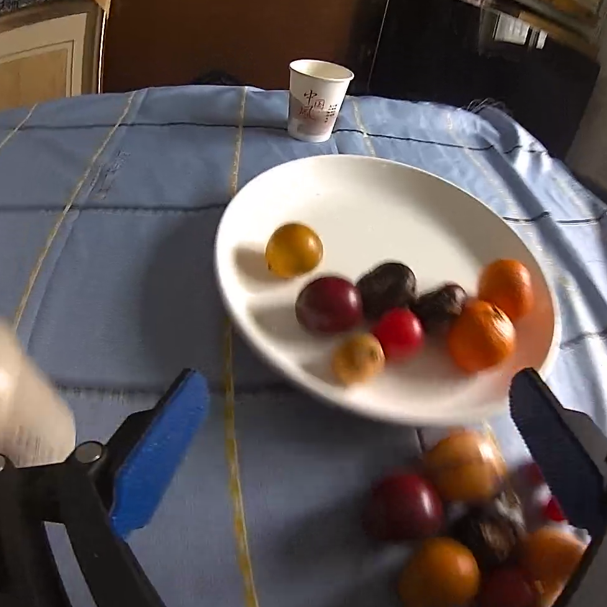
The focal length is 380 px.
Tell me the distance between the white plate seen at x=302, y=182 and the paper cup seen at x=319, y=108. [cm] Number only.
12.9

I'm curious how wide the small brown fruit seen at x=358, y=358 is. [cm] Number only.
2.9

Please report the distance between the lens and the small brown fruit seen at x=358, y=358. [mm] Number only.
203

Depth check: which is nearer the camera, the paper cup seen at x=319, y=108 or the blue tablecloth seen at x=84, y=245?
blue tablecloth

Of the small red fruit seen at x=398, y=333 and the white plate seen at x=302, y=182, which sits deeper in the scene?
white plate

